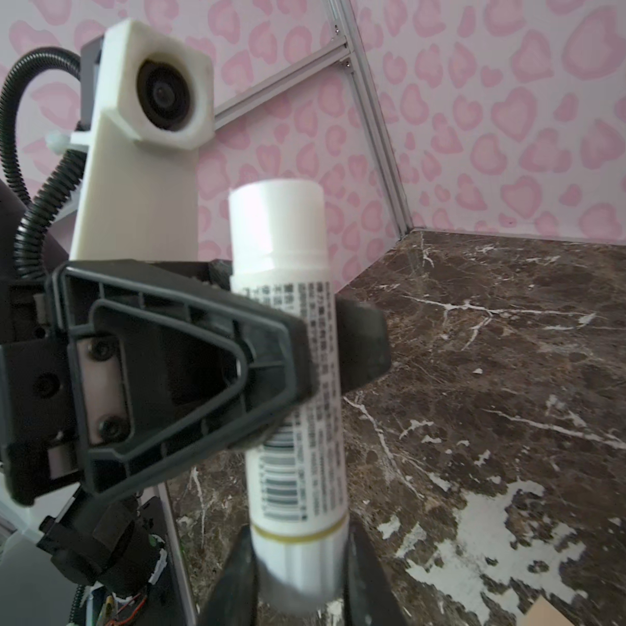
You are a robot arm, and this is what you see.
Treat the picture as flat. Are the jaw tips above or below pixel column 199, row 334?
The jaw tips appear below pixel column 199, row 334 in the picture.

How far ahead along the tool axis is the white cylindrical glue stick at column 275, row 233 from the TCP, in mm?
Roughly 15 millimetres ahead of the tips.

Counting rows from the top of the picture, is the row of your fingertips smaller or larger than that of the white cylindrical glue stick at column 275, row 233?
The row number is larger for the fingertips.

